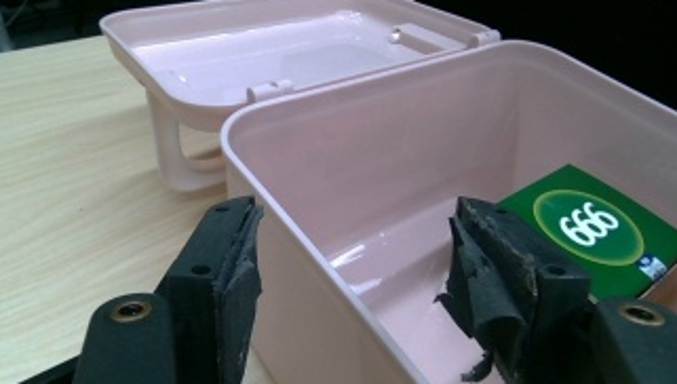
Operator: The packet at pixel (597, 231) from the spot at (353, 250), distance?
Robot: 13.9 cm
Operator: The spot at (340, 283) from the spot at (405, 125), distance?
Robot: 15.4 cm
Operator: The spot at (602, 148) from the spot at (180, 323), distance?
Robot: 27.2 cm
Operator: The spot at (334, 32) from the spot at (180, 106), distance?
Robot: 19.6 cm
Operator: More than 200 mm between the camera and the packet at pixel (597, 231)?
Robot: yes
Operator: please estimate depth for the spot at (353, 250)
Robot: 30.1 cm
